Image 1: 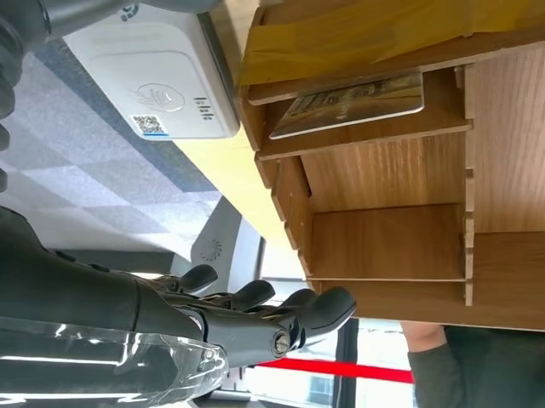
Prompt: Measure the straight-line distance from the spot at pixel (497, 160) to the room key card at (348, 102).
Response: ~11.9 centimetres

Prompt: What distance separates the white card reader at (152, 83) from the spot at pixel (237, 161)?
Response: ~13.6 centimetres

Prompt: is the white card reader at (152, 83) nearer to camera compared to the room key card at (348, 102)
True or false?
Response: False

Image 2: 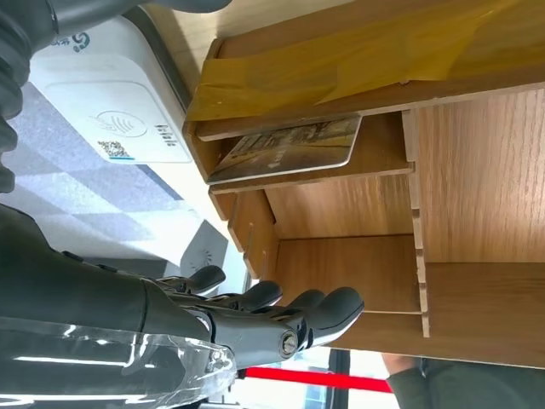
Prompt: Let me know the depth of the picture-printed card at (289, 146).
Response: ~13.8 centimetres

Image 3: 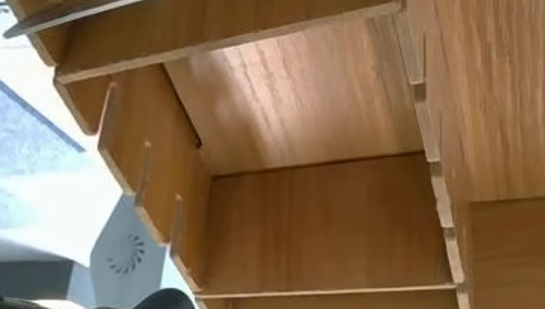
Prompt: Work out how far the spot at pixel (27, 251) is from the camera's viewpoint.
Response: ~318.0 centimetres

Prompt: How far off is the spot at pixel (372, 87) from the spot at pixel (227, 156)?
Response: ~6.6 centimetres

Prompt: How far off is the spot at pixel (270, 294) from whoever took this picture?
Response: ~22.8 centimetres

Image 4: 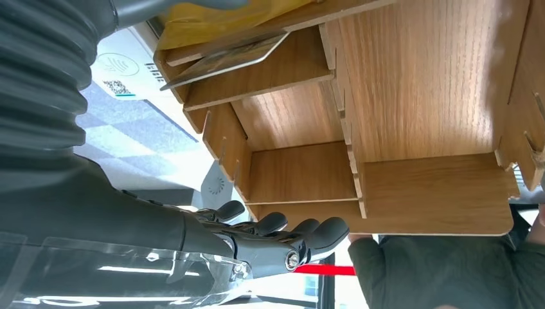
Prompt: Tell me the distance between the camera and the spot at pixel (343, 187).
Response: ~20.8 centimetres

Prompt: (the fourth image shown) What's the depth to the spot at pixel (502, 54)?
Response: ~15.9 centimetres

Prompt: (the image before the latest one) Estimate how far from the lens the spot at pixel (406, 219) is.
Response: ~22.0 centimetres

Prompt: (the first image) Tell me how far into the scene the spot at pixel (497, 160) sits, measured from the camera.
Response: ~21.0 centimetres

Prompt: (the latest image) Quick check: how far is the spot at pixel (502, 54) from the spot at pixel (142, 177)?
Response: ~332.9 centimetres

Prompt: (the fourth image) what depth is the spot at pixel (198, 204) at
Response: ~331.6 centimetres

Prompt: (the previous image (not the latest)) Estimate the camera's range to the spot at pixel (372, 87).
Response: ~21.8 centimetres

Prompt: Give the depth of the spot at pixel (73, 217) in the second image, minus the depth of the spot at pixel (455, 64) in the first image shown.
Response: 250.8 centimetres

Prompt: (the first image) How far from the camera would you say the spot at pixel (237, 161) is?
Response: ~35.2 centimetres

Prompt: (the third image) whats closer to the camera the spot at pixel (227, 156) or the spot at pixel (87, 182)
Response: The spot at pixel (227, 156)

